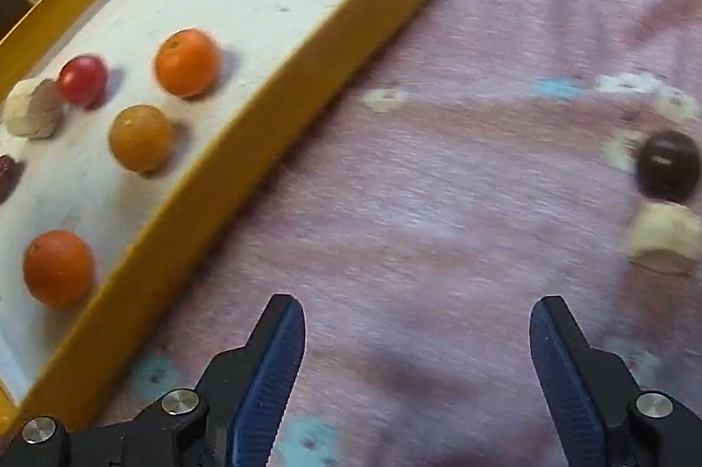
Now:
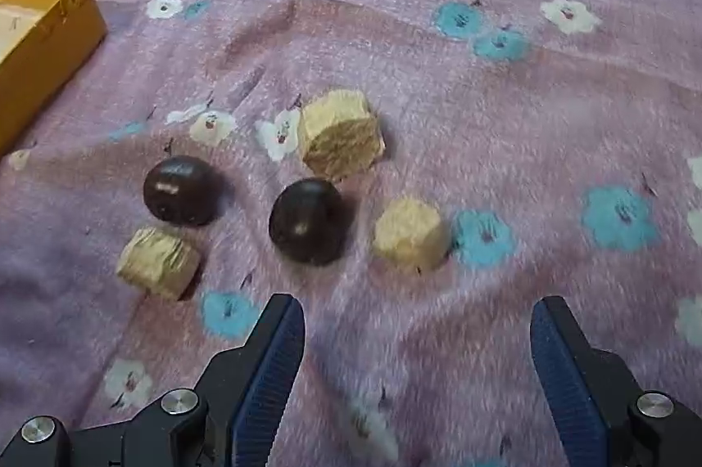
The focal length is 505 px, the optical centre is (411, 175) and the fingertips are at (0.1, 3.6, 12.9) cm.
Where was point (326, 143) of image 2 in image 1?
out of view
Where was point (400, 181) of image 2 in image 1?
out of view
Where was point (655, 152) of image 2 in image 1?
out of view
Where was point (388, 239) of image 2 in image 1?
out of view
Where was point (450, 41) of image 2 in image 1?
out of view
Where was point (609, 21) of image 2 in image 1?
out of view
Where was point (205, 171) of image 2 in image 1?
[695, 150]
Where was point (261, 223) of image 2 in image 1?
out of view
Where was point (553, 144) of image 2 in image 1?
out of view
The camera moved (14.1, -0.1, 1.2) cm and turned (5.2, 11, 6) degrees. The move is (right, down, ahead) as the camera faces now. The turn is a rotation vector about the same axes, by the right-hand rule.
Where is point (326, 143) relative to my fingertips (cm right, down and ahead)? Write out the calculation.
In image 1: out of view, so can't triangulate
Depth by eye ≈ 16.1 cm
Right of the camera = (x - centre x) × depth / focal length = (326 - 411) × 16.1 / 505 = -2.7 cm
Down from the camera = (y - centre y) × depth / focal length = (143 - 175) × 16.1 / 505 = -1.0 cm
From the fingertips = (right, down, depth) - fingertips = (-2.7, -1.0, 16.1) - (0.1, 3.6, 12.9) = (-2.8, -4.6, 3.2) cm
Between the fingers? no
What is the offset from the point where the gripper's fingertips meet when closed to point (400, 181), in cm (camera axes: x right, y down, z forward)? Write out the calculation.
In image 1: out of view, so can't triangulate
Depth by eye ≈ 17.2 cm
Right of the camera = (x - centre x) × depth / focal length = (400 - 411) × 17.2 / 505 = -0.4 cm
Down from the camera = (y - centre y) × depth / focal length = (181 - 175) × 17.2 / 505 = 0.2 cm
From the fingertips = (right, down, depth) - fingertips = (-0.4, 0.2, 17.2) - (0.1, 3.6, 12.9) = (-0.5, -3.4, 4.3) cm
Between the fingers? no
